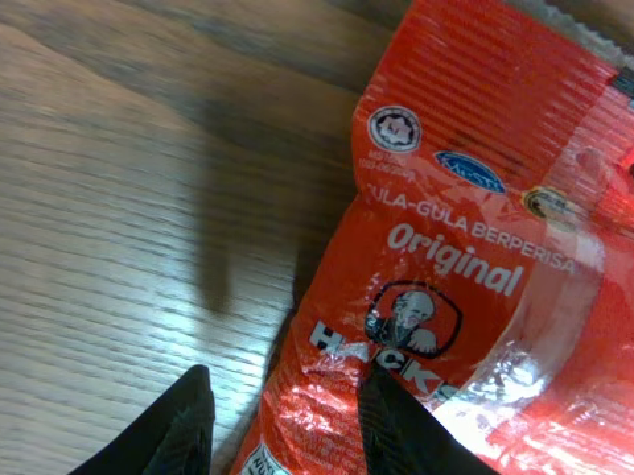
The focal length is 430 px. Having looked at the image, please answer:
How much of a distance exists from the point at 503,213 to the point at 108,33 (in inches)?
3.77

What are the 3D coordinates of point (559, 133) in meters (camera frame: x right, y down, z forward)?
(0.053, -0.023, 0.099)

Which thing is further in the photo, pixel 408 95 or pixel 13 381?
pixel 13 381

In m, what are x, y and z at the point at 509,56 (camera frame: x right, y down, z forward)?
(0.040, -0.038, 0.094)

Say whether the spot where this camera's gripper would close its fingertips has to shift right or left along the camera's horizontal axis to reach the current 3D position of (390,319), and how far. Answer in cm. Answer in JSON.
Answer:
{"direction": "right", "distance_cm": 2.4}

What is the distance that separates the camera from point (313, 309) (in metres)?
0.10

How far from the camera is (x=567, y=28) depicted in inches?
3.77

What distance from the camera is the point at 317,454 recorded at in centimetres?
10.1

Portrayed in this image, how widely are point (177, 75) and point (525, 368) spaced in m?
0.10

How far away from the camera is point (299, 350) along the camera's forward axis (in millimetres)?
97

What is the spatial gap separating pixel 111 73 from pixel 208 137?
0.087 feet

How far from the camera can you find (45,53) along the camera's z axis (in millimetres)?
94

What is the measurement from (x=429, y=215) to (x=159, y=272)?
0.220 ft

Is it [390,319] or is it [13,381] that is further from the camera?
[13,381]

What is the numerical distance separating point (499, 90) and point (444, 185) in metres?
0.02

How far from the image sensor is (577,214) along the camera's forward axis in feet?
0.33

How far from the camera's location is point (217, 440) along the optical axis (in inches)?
4.71

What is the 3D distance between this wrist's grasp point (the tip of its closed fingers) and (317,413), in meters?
0.01

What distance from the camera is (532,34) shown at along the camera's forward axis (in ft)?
0.31

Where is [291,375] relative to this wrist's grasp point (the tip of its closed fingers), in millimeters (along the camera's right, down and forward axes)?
(3, -2, 4)

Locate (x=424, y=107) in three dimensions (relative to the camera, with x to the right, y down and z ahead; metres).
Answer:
(0.022, -0.027, 0.093)

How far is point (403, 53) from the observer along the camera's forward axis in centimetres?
9.1

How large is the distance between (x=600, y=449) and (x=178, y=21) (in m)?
0.14

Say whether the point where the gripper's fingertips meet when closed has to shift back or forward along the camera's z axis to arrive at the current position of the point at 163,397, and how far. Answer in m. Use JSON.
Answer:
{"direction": "back", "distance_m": 0.020}
